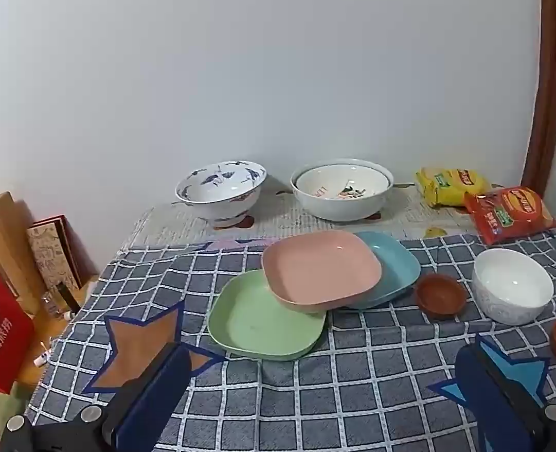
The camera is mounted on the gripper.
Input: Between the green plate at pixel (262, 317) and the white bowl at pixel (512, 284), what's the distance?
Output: About 0.36 meters
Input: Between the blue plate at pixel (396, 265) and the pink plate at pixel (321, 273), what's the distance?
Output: About 0.12 meters
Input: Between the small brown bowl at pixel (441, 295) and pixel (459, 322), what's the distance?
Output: About 0.06 meters
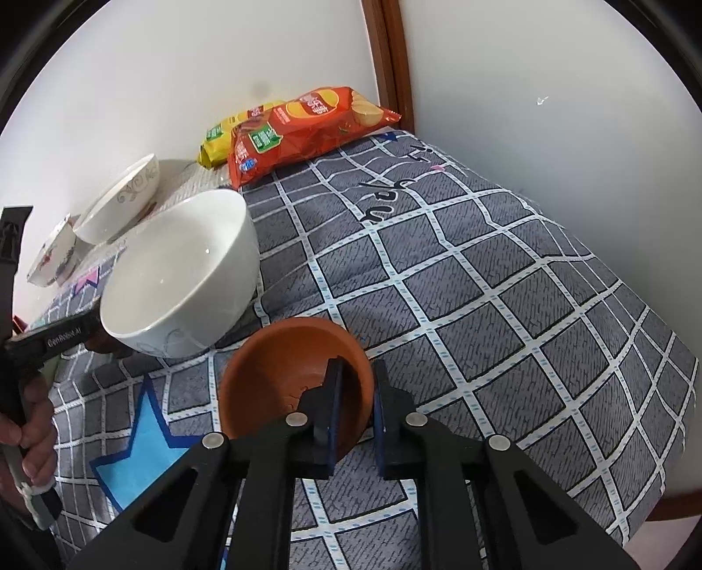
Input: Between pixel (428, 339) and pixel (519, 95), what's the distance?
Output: About 0.32 meters
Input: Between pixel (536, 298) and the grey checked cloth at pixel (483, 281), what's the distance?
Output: About 0.03 meters
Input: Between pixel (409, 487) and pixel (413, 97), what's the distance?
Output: About 0.57 meters
